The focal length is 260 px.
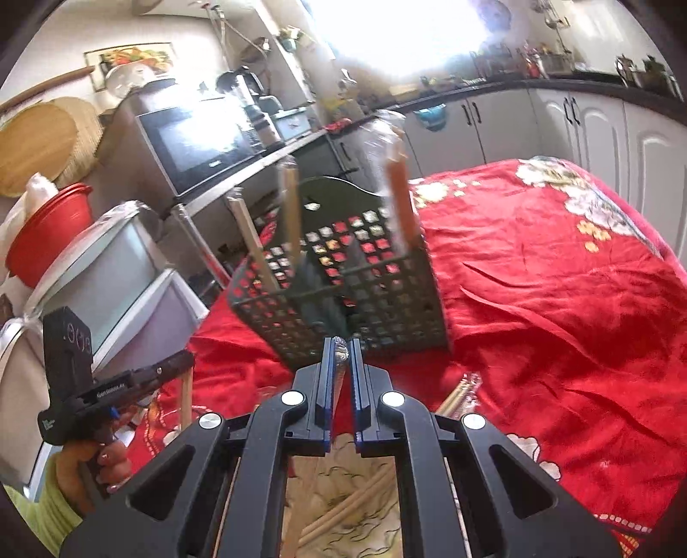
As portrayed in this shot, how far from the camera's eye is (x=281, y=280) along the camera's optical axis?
0.935 ft

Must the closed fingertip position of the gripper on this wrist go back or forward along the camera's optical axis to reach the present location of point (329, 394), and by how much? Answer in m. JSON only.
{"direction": "back", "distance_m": 0.045}

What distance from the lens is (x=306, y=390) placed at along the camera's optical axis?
87mm

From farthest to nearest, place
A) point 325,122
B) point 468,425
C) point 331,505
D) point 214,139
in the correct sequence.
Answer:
point 325,122 > point 214,139 > point 331,505 > point 468,425

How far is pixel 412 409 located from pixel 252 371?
0.883 feet

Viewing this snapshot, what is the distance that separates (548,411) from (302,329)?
214mm

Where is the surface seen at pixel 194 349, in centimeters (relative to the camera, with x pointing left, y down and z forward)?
(25.3, 11.6, 39.6)

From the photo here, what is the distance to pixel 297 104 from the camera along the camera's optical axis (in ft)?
4.902

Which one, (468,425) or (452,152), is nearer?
(468,425)

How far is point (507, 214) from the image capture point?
0.308 meters

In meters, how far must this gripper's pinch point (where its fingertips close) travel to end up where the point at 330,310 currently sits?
0.086

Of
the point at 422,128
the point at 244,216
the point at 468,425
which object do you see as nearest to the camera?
the point at 468,425

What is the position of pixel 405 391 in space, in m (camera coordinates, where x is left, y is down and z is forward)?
(-0.053, 0.089, 0.199)

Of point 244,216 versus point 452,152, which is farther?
point 452,152

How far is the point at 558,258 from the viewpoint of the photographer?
0.208 meters

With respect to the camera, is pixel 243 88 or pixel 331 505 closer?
pixel 331 505

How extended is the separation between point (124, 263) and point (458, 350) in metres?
0.579

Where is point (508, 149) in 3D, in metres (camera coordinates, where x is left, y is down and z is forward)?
(-0.970, -0.772, 1.158)

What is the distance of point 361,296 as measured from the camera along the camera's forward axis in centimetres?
19.3

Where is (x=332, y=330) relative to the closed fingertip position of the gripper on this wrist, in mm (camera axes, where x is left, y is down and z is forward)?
(9, 6, 100)

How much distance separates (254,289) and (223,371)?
15.5 centimetres

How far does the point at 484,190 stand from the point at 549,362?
13.22 inches

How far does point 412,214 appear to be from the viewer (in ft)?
0.440

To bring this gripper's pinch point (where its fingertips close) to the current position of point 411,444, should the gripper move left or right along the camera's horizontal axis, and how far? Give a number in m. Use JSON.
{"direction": "right", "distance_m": 0.017}

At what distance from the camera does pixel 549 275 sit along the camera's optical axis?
19.8 cm

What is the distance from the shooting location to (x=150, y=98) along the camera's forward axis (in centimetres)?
42.3

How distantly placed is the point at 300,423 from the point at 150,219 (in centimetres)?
62.8
